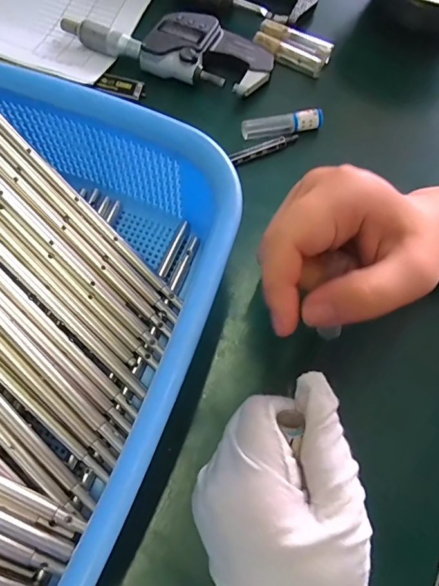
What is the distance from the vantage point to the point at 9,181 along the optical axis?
0.745 ft

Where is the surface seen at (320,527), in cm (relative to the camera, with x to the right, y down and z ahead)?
(3.9, 9.2, 16.2)

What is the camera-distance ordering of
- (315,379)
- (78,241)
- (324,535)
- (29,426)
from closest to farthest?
(324,535) < (315,379) < (29,426) < (78,241)

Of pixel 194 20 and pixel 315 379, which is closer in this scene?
pixel 315 379

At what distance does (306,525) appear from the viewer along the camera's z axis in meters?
0.16

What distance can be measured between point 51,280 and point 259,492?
0.15m

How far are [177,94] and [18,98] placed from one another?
120 mm

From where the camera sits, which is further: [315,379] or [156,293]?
[156,293]

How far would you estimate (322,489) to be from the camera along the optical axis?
0.17 metres

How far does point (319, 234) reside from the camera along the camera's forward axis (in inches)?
6.70

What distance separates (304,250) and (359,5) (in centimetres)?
27.7

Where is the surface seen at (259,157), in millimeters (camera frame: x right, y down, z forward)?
(29, -97, 296)

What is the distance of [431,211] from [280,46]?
0.636 ft

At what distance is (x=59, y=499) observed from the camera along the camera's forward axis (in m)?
0.21

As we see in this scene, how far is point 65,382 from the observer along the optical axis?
22.0cm

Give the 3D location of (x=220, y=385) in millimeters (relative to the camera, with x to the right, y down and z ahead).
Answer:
(1, 56, 249)

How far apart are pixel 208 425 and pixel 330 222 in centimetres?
13.9

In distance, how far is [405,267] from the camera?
0.17 m

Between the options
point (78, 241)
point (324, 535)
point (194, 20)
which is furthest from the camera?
point (194, 20)

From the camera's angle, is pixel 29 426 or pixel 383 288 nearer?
pixel 383 288

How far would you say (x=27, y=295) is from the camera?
0.22 m

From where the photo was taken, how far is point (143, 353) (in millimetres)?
238

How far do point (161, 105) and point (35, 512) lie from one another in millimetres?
278
